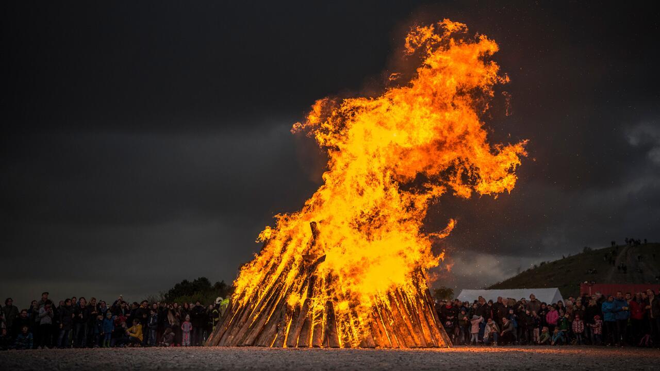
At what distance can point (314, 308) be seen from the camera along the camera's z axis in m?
17.5

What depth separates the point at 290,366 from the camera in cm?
1222

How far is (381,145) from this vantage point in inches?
741

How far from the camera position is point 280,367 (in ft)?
39.6

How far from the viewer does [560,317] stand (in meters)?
24.9

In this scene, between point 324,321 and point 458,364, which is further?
point 324,321

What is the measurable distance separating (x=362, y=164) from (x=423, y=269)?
3889 mm

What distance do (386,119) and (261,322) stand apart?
6.94 m

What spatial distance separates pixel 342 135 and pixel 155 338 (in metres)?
11.1

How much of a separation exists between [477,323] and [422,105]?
1036 cm

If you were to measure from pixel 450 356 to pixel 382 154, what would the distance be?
6.36m

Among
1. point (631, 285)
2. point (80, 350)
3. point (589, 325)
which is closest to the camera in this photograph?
point (80, 350)

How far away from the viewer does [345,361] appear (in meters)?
13.0

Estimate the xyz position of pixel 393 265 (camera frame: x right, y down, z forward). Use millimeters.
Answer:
(1846, 2344, 18562)

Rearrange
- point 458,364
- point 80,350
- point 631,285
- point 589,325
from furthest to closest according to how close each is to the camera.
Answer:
point 631,285, point 589,325, point 80,350, point 458,364

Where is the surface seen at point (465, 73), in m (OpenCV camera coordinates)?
(4.09, -3.38, 19.20)

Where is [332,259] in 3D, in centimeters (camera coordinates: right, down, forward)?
(7, 212, 1822)

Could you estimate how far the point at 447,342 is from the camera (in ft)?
62.1

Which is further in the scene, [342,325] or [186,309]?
[186,309]

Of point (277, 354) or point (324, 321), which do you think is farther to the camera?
point (324, 321)

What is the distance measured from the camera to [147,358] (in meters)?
13.7

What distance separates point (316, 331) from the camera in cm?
1717

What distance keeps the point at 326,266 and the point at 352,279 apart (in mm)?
846
